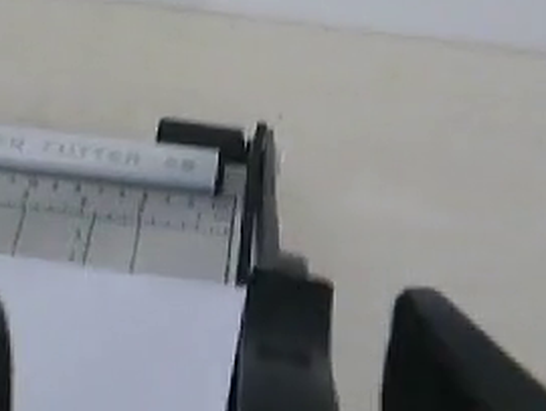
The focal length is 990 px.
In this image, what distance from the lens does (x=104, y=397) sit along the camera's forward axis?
386mm

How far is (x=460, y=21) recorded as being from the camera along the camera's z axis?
56.3 centimetres

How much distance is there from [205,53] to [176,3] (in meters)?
0.044

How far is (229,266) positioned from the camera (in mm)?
425

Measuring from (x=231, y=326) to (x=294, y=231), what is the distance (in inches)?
3.53

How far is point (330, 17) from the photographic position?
0.572 m

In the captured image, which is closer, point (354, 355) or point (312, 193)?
point (354, 355)

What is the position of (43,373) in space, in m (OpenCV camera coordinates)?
(-0.089, 0.064, 0.390)

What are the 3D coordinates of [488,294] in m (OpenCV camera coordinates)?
(0.098, 0.040, 0.473)

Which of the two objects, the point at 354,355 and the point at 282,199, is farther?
the point at 282,199

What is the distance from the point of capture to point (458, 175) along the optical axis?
51.4 cm

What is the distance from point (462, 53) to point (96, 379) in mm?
294

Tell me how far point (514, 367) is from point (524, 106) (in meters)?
0.464

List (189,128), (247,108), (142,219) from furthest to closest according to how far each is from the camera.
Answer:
(247,108) → (189,128) → (142,219)

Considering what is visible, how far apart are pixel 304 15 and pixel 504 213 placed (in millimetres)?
164

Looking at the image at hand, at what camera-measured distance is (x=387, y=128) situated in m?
0.530

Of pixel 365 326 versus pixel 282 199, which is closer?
pixel 365 326

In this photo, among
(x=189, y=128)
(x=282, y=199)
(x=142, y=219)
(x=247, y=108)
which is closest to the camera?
(x=142, y=219)

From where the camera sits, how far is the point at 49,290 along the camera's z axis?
41.1 cm

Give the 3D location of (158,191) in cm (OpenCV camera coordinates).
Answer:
(-5.1, -0.6, 44.4)

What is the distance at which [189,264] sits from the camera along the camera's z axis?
42.4 centimetres

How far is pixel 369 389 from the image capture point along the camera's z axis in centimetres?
44.1
